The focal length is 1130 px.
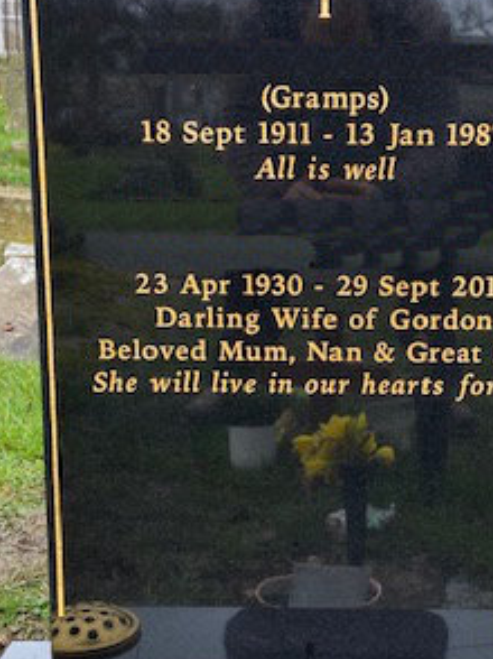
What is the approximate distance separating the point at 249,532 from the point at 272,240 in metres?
0.74

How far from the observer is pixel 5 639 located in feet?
10.9

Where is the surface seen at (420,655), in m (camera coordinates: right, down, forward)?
(0.43, 0.81, 2.78)

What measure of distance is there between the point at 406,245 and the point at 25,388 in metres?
3.02

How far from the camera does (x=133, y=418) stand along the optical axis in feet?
9.28

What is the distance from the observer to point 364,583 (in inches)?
114

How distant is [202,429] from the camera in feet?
9.22

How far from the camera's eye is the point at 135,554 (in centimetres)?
290

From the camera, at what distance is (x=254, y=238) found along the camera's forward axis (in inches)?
106

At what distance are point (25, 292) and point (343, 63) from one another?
13.3 feet

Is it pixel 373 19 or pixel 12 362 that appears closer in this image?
pixel 373 19

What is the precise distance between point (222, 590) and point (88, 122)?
1213 millimetres

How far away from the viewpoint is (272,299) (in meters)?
2.73

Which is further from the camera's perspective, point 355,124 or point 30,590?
point 30,590

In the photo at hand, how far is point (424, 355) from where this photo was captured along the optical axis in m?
2.73

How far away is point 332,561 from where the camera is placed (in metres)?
2.89

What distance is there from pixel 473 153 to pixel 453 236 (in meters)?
0.20

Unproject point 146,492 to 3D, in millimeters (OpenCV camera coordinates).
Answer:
(-247, 406, 2849)

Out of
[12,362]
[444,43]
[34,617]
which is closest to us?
[444,43]

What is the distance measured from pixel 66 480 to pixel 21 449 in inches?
74.9

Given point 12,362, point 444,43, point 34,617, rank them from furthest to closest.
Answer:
point 12,362 → point 34,617 → point 444,43

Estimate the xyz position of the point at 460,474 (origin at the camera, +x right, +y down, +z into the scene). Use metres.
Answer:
(0.53, 0.36, 2.79)
